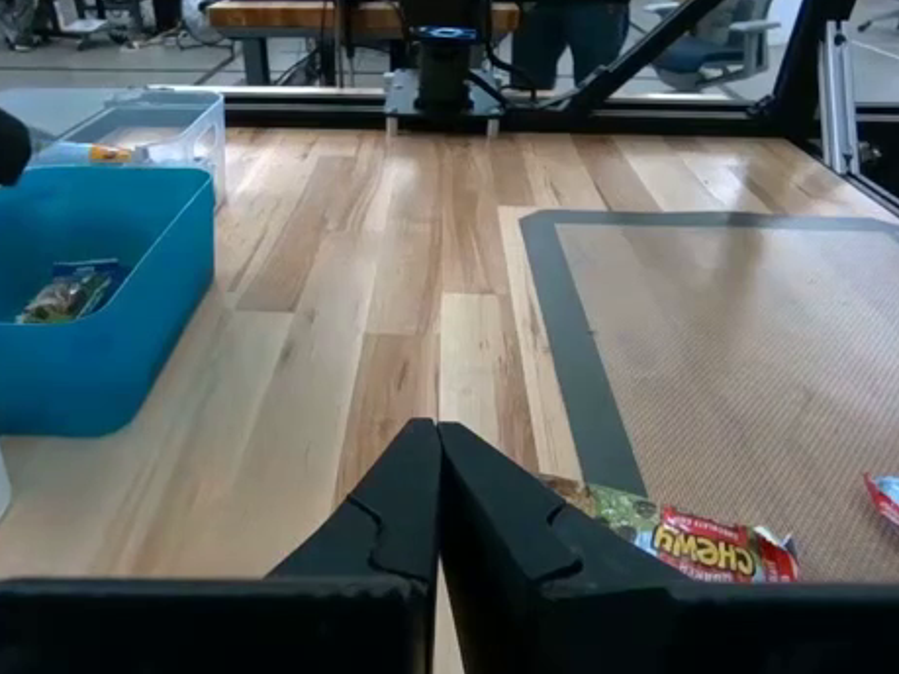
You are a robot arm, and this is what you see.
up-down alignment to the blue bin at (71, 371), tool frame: down 0.05 m
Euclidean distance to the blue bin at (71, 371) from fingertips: 0.22 m
